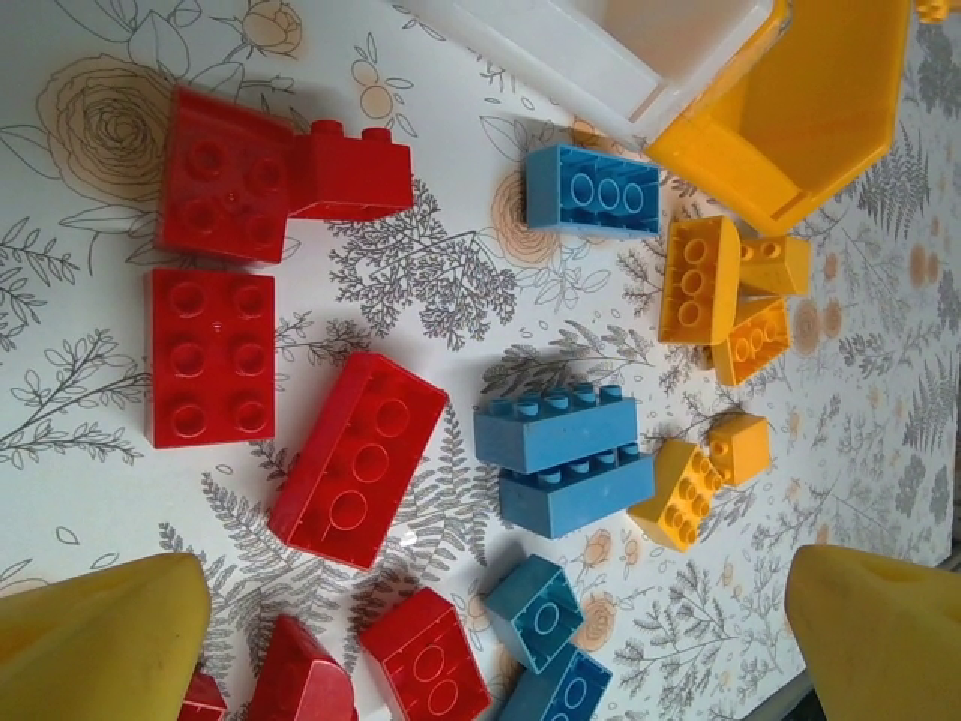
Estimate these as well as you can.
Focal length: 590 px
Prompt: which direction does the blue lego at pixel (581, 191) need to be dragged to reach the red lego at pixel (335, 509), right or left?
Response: Left.

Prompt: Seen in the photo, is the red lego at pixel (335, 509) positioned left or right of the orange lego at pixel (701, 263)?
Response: Left.

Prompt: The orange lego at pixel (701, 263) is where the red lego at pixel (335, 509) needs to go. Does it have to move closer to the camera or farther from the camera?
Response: Farther.

